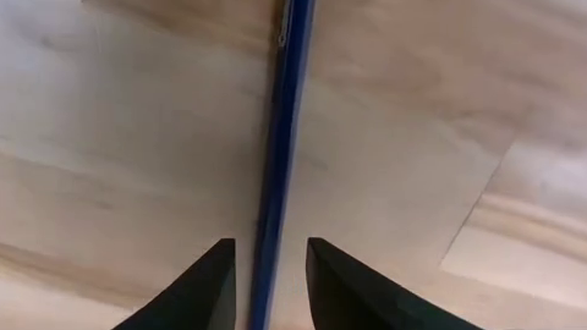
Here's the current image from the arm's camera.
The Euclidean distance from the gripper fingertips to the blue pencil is 45 millimeters.
